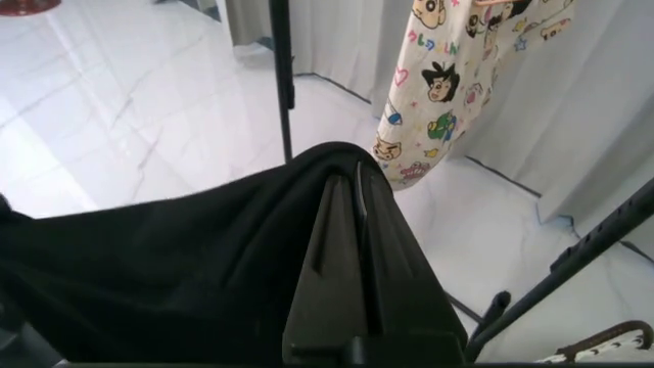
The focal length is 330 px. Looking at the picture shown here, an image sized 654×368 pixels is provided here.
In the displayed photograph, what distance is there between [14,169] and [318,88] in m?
1.331

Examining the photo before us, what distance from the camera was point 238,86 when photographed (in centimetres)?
166.9

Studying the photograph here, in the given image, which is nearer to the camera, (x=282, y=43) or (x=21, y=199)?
(x=282, y=43)

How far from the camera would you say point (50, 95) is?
161.0cm

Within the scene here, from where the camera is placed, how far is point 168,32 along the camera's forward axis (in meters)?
2.012

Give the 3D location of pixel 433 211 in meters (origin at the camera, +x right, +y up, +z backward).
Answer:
(0.396, -0.092, -1.188)

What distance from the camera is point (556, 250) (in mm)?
1081

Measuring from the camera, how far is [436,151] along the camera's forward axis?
0.478m

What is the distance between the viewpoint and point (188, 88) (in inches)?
65.05

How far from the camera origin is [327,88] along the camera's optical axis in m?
1.663

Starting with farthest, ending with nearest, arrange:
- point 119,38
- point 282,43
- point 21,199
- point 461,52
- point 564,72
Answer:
point 119,38
point 21,199
point 564,72
point 282,43
point 461,52

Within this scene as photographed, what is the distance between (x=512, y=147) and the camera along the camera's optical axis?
3.907 feet

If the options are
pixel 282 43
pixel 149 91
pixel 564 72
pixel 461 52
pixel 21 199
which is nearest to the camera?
pixel 461 52

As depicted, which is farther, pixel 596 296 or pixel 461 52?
pixel 596 296

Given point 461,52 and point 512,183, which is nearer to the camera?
point 461,52

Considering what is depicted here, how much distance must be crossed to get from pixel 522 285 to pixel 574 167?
39.0 cm

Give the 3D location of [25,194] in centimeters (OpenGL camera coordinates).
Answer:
(-112.4, -3.4, -123.0)

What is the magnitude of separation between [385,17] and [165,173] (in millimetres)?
1020

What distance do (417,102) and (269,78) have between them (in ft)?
4.788

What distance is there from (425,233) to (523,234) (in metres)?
0.335

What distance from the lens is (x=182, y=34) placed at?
1.993 m

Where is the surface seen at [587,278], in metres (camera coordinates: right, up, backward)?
(0.823, -0.290, -1.017)

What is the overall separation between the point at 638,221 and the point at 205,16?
235.9cm
